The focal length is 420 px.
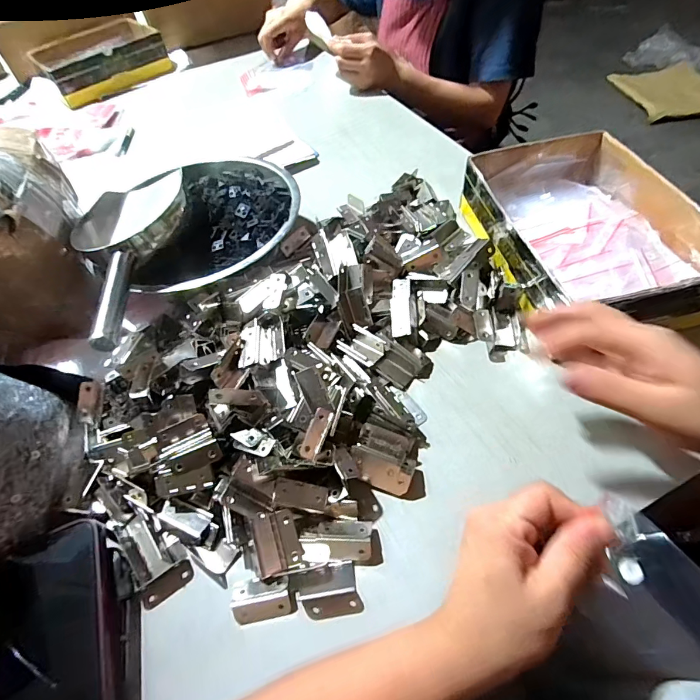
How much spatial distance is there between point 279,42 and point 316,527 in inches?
37.58

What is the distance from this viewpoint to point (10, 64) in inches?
37.28

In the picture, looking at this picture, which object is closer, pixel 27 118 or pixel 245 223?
pixel 245 223

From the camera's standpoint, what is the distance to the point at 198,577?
12.70 inches

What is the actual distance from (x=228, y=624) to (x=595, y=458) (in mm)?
310

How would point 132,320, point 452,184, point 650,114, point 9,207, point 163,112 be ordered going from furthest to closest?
point 650,114 → point 163,112 → point 452,184 → point 132,320 → point 9,207

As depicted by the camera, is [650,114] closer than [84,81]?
No

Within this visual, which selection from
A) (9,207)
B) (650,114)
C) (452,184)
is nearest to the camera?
(9,207)

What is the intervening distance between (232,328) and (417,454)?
0.664 ft

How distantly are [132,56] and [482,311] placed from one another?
3.090 feet

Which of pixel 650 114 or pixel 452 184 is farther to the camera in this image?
pixel 650 114

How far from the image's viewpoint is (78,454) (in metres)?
0.390

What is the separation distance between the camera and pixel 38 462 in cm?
34.5

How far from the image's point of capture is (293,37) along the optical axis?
88.5 cm

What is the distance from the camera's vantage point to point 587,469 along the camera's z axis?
0.338 metres

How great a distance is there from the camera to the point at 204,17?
102.8cm

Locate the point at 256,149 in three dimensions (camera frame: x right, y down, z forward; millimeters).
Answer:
(-153, -329, 689)

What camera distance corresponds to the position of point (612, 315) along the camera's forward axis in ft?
0.930

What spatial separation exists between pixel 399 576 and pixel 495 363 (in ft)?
0.686

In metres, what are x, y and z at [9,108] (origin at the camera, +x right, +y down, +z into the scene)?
(-0.678, -0.482, 0.842)

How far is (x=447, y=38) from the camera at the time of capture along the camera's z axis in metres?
0.820

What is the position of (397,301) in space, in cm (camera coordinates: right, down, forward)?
(4.9, -5.1, 43.3)

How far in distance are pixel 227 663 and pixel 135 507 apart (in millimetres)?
136
